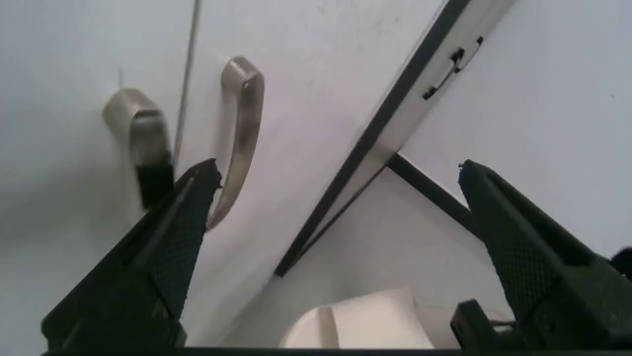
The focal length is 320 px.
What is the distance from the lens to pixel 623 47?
720 mm
